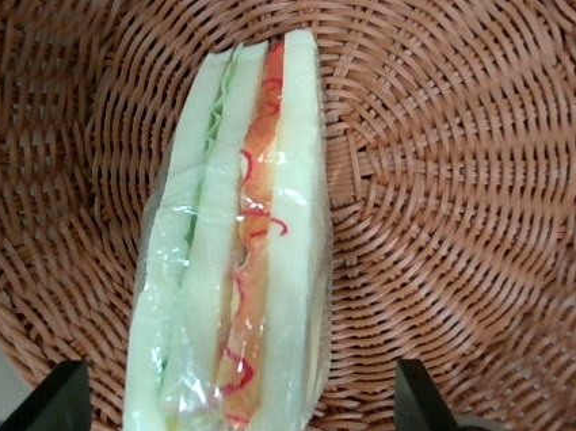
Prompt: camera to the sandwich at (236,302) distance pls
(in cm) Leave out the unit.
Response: 14.4

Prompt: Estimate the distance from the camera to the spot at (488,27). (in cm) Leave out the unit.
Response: 20.1

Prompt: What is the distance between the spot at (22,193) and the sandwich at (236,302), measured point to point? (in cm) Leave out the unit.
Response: 13.0

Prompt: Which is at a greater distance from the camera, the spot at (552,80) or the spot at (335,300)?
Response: spot at (335,300)

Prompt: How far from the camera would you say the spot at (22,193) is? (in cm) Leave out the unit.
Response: 22.4

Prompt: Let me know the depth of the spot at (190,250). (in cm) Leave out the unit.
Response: 15.6

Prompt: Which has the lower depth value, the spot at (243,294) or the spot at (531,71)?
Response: spot at (243,294)

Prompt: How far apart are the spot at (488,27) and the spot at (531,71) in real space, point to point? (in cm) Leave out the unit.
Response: 2.5

